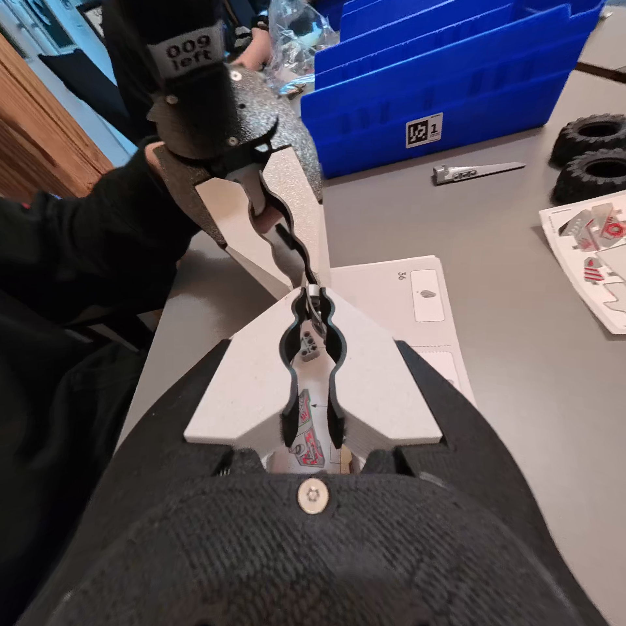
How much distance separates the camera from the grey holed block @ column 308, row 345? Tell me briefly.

Around 21.6 cm.

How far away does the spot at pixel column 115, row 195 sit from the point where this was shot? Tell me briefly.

It's roughly 24.8 cm from the lens.

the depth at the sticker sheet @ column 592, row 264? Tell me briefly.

19.1 cm from the camera.

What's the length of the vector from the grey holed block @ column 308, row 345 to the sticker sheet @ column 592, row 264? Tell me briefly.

Roughly 21.8 cm.

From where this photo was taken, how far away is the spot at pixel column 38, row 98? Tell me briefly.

The depth is 56.4 cm.

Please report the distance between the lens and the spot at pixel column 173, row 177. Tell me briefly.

It's roughly 15.4 cm from the lens.

